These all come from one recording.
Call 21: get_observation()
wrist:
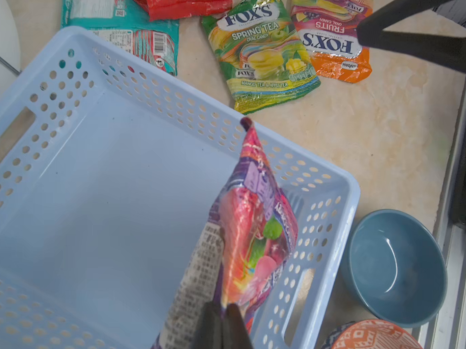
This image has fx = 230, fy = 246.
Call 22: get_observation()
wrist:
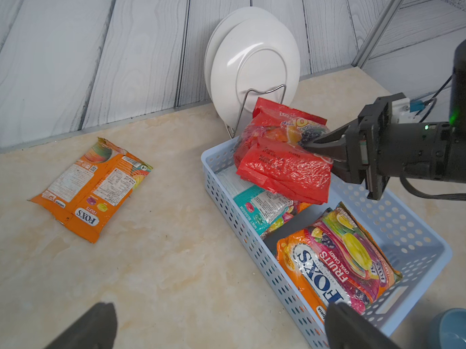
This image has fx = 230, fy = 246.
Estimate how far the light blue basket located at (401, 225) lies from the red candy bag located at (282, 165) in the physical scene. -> About 10.1 in
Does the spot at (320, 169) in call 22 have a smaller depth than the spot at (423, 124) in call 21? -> Yes
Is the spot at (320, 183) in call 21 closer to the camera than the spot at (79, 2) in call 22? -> Yes
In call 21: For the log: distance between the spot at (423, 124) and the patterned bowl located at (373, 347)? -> About 12.1 in
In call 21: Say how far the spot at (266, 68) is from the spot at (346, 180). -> About 7.2 in
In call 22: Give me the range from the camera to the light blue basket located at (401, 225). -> About 16.1 in
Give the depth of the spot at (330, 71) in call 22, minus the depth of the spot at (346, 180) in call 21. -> 20.8 in
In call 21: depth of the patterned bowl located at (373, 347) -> About 10.2 in
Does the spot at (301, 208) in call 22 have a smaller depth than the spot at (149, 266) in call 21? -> No
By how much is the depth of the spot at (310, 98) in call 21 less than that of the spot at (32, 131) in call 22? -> 3.1 in
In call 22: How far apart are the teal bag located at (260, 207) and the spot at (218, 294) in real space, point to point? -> About 5.7 in
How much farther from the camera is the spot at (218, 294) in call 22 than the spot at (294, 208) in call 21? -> 1.8 in
